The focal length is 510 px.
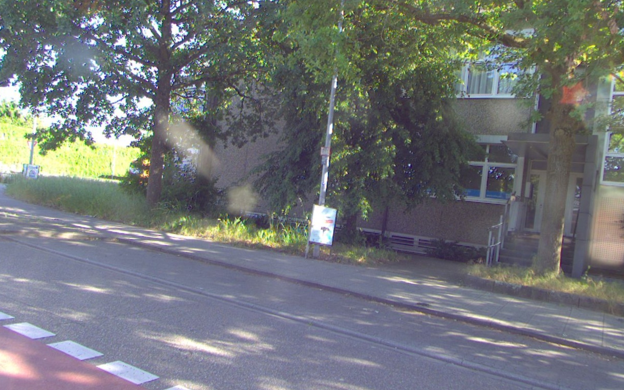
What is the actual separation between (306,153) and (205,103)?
7.65 m

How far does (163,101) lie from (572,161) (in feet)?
39.4

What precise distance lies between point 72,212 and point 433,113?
11585 mm

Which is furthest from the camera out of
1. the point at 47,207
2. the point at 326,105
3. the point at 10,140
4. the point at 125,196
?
the point at 10,140

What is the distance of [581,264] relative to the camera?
559 inches

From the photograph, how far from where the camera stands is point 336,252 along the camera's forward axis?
43.3ft

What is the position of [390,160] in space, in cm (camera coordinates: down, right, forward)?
(-89, 210, 1369)

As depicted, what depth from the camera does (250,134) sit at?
2232cm

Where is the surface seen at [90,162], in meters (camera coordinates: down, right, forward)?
(-4.60, -33.33, 75.68)

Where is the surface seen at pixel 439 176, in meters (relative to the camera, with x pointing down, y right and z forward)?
(-0.51, 3.76, 15.14)

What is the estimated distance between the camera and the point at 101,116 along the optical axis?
19.6 metres

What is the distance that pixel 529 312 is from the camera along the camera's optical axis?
8687 millimetres

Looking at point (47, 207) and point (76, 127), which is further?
point (76, 127)

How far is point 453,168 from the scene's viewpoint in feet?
48.7

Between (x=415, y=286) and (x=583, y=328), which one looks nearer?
(x=583, y=328)

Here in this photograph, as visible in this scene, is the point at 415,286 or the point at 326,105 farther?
the point at 326,105

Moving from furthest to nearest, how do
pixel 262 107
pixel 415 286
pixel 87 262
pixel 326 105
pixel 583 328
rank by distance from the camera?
pixel 262 107, pixel 326 105, pixel 415 286, pixel 87 262, pixel 583 328

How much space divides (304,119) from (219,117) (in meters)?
8.19

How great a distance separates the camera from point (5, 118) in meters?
68.6

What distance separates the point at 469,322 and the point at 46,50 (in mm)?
15714

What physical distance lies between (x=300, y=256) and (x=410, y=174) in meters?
6.51

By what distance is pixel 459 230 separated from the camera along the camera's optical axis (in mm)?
19336

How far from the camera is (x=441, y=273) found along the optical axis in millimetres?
12354
